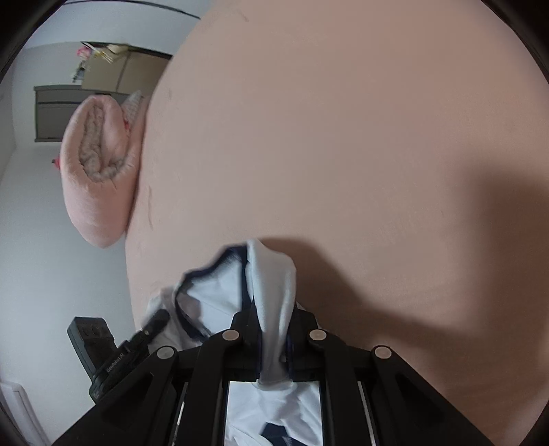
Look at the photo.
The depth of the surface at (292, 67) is 13cm.
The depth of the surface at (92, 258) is 130cm.
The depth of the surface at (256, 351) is 8cm.
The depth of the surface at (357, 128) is 9cm.
